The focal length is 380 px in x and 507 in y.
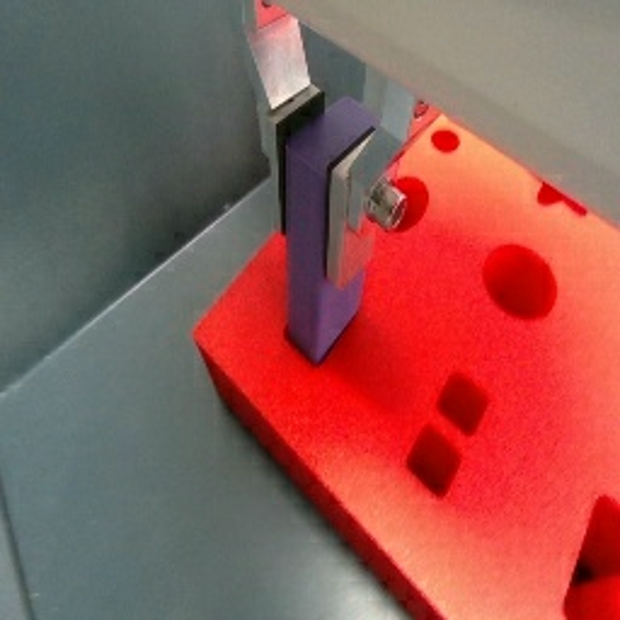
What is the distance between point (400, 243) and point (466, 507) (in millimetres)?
106

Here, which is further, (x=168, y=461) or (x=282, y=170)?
(x=168, y=461)

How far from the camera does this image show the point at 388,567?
0.520 ft

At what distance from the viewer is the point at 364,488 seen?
0.158 meters

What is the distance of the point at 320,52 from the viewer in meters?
0.293

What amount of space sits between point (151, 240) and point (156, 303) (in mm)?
34

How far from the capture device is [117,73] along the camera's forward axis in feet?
0.715

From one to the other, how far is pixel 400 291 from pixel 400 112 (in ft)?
0.327

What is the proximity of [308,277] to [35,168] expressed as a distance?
0.552 feet

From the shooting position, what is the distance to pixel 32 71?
0.196 metres

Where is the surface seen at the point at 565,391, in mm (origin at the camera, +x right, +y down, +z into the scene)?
(119, 28, 169)

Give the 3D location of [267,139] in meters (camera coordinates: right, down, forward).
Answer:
(-0.013, -0.047, 0.139)

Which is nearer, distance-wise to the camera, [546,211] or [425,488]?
[425,488]

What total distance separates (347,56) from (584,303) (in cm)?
22.2

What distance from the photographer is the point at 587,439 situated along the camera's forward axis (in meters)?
0.160

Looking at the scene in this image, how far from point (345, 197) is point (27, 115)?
18.4cm

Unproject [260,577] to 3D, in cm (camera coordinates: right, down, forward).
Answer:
(-2.2, 10.2, 19.0)

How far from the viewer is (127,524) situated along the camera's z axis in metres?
0.204

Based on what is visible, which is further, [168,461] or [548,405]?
[168,461]

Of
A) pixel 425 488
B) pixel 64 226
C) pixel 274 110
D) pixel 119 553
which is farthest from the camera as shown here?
pixel 64 226

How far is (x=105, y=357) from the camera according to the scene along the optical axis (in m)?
0.247

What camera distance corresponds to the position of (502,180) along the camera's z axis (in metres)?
0.225

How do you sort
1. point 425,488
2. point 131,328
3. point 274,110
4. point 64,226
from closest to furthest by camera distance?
point 274,110 → point 425,488 → point 64,226 → point 131,328
